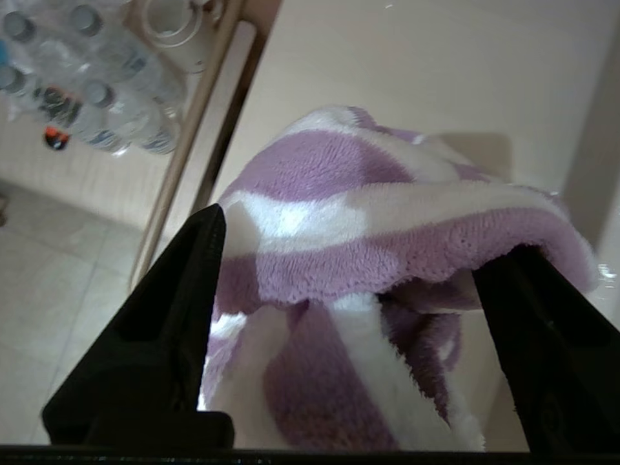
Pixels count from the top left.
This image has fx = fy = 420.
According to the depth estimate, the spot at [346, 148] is 4.0 inches from the camera.
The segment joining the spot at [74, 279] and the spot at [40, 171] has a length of 20.6 inches.
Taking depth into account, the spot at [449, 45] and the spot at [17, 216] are 53.2 inches apart.
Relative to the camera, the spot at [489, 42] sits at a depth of 11.3 inches.
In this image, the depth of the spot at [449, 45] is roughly 11.4 inches.
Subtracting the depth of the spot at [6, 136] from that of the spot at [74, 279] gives 16.4 inches.
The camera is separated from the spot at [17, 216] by 48.5 inches.
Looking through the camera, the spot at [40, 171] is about 29.9 inches away.
